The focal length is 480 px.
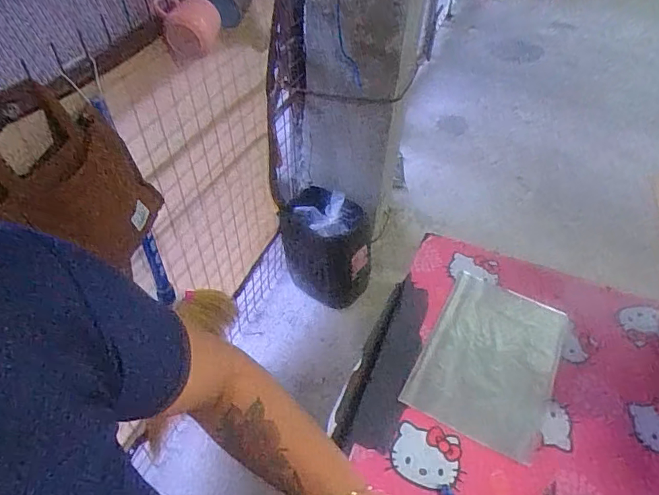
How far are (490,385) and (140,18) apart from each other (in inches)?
34.02

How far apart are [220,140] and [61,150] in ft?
1.777

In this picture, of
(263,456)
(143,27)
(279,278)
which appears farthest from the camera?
(279,278)

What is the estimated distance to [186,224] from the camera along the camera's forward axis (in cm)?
122.8

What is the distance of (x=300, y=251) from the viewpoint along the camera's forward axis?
6.002 ft

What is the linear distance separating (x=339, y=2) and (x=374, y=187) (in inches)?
25.82

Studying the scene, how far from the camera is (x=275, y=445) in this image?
0.419 m

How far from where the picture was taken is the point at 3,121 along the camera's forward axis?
685mm

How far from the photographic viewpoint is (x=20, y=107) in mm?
698

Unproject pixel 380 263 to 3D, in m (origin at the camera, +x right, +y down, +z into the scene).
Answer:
(0.228, 0.071, 2.169)

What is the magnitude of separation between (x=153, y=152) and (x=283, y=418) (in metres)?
0.775

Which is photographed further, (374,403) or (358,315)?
(358,315)

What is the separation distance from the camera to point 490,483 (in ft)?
1.841

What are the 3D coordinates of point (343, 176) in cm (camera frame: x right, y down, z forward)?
(5.5, -26.8, 182.8)

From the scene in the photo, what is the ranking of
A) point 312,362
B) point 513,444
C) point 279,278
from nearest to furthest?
point 513,444 → point 312,362 → point 279,278

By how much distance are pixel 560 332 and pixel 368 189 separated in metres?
1.175

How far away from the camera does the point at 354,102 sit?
5.269 ft

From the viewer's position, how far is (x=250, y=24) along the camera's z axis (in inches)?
47.43

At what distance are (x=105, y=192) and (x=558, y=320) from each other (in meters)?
0.726

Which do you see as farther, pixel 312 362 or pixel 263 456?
pixel 312 362

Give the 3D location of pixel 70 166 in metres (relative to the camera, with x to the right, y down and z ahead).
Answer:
(-0.395, -0.123, 0.740)

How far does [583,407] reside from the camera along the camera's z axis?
2.083 feet

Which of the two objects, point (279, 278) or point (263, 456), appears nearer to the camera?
point (263, 456)
